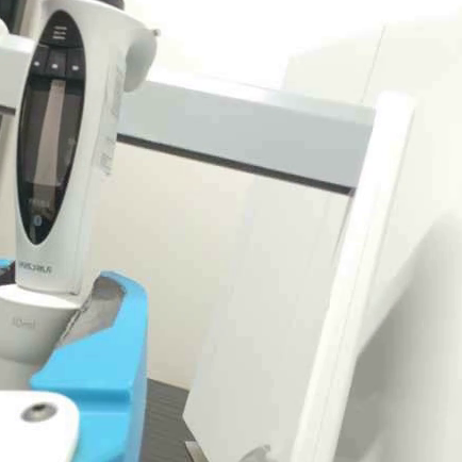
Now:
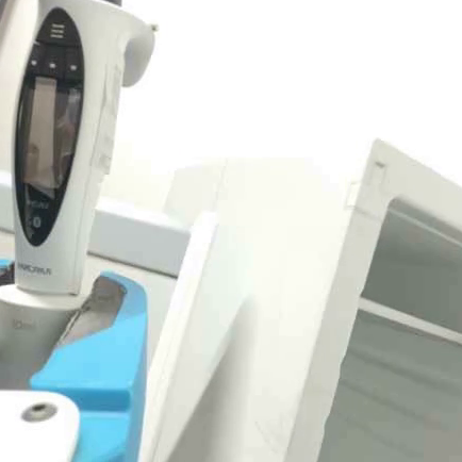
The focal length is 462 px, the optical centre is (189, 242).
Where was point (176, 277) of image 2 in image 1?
[349, 188]
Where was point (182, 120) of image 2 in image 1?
[270, 8]
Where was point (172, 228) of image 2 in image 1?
[343, 115]
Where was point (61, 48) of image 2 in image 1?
moved
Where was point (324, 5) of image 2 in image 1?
out of view
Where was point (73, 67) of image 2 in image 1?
moved
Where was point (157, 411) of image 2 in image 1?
[342, 379]
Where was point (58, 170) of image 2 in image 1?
moved
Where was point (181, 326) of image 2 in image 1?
[369, 259]
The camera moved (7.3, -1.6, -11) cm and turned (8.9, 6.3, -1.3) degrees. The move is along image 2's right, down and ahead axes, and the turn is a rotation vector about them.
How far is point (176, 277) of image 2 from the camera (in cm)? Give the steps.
Match in image 1: (349, 188)
Lens distortion: small
Without the rotation = (349, 188) rotated by (-8.9, -6.3, 1.3) degrees = (294, 264)
Shift in x = 294 - 176 = 118 px
Pixels from centre = 294 - 189 = 105 px
Depth = (focal length * move right - pixels from centre * move ahead) / shift = (462 * 7.3 - 105 * (-11)) / 118 = (3372.6 - (-1155)) / 118 = 4527.6 / 118 = 38.4 cm
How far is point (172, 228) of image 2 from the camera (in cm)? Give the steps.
Match in image 1: (343, 115)
Lens distortion: small
Without the rotation = (343, 115) rotated by (-8.9, -6.3, 1.3) degrees = (287, 195)
Shift in x = 287 - 172 = 115 px
Pixels from centre = 287 - 189 = 98 px
Depth = (focal length * move right - pixels from centre * move ahead) / shift = (462 * 7.3 - 98 * (-11)) / 115 = (3372.6 - (-1078)) / 115 = 4450.6 / 115 = 38.7 cm
